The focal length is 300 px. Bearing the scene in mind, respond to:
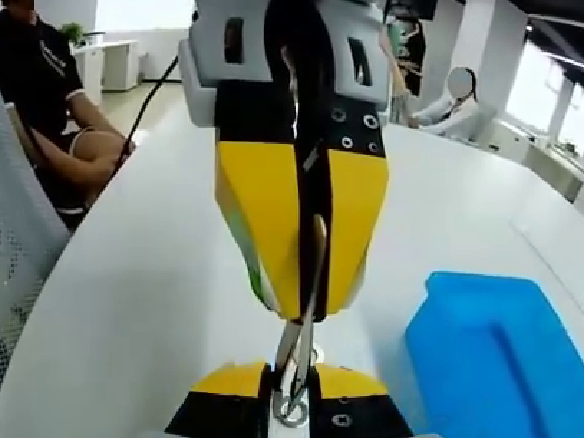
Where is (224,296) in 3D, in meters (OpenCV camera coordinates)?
(-0.046, 0.052, 0.196)

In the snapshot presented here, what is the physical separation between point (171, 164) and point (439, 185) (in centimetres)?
40.2

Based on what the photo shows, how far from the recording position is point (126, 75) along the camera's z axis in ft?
10.73

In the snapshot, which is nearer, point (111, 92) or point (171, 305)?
point (171, 305)

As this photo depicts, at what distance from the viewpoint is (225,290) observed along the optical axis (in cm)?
20.1

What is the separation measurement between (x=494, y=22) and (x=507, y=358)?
4497mm

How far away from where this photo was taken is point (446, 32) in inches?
140.12

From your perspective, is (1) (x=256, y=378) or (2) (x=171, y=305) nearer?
(1) (x=256, y=378)

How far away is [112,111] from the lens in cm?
273.8

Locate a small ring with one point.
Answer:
[290,411]

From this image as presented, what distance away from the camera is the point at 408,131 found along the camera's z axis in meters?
0.75

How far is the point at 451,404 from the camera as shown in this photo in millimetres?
125

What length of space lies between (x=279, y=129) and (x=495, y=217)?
0.46 meters

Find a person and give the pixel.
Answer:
(32, 63)

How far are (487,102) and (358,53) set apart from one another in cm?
247.9

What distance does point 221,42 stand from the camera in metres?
0.09

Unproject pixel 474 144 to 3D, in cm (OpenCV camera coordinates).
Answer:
(139.9, -58.5, 198.3)

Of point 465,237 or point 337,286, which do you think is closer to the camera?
point 337,286

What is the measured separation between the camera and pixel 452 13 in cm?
339.1
